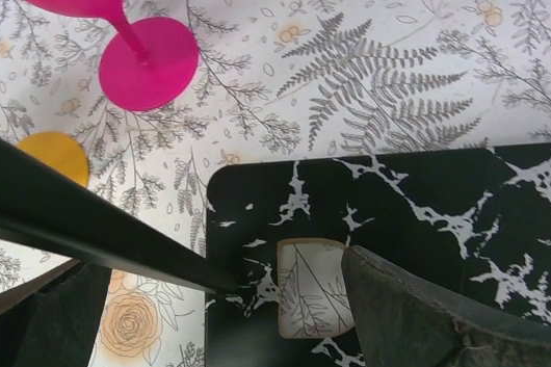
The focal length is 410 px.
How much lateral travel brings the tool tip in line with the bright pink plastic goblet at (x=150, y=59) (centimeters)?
left 5.5
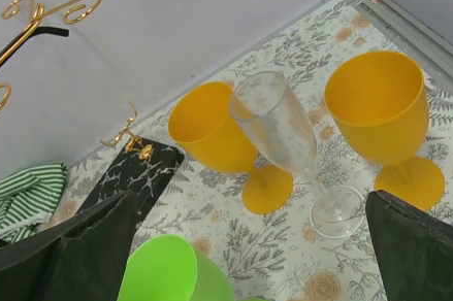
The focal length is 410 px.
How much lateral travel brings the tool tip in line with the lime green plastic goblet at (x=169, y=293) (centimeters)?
left 7.8
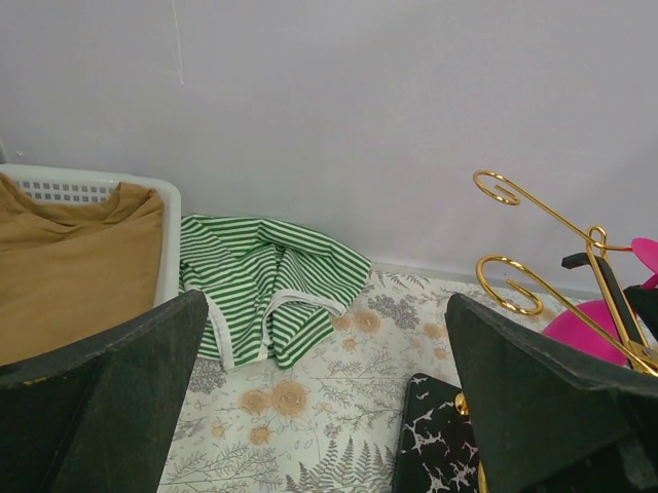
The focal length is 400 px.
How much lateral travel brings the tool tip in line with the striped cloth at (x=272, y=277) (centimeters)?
left 7.8
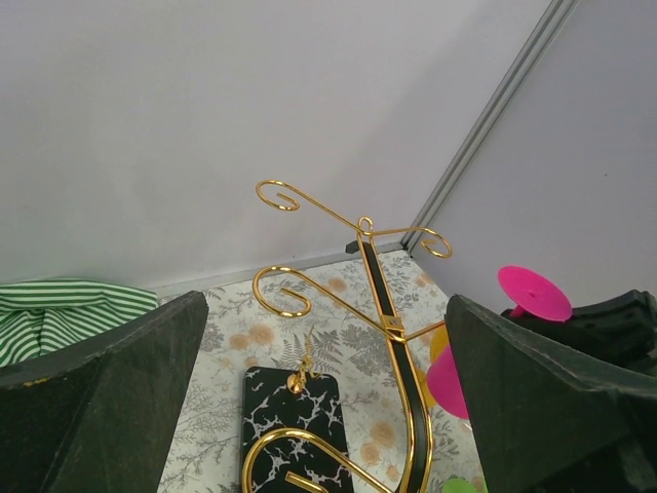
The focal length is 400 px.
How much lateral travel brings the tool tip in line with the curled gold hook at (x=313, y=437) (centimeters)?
left 1.9
